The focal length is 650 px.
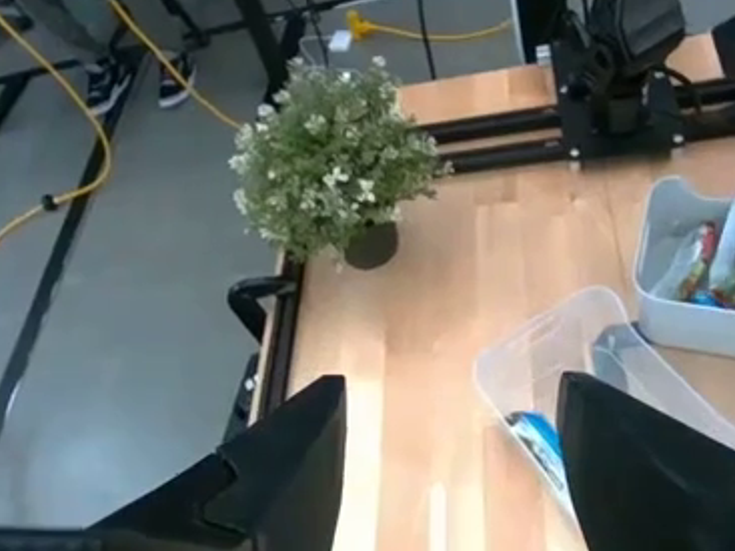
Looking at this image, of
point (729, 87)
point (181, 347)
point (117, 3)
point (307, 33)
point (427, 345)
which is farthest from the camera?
point (307, 33)

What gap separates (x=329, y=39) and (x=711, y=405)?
2.400 meters

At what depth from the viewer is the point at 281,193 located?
23.20 inches

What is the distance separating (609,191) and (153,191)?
6.547 feet

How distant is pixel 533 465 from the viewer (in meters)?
0.546

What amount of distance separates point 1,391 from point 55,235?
0.645 metres

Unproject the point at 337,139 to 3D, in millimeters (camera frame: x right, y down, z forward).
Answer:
(-26, -118, 568)

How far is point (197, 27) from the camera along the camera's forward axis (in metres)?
2.914

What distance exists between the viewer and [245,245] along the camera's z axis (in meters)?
2.082

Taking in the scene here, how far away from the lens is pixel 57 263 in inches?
89.81

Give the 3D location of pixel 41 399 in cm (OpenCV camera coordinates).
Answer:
(-96.5, 36.8, 191.0)

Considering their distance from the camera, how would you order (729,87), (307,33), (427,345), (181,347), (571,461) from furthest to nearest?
(307,33)
(181,347)
(729,87)
(427,345)
(571,461)

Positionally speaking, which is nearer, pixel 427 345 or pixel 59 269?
pixel 427 345

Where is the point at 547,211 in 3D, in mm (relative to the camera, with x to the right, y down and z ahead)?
(196, -70, 706)

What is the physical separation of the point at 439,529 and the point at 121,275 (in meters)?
1.854

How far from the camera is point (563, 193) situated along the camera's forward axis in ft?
2.346

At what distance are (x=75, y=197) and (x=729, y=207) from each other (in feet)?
7.891

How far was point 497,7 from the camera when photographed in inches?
100.21

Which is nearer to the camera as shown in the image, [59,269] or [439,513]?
[439,513]

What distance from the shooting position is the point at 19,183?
2.673 m

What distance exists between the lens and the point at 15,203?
8.492 feet

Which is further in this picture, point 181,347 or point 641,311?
point 181,347

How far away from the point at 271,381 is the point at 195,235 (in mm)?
1610
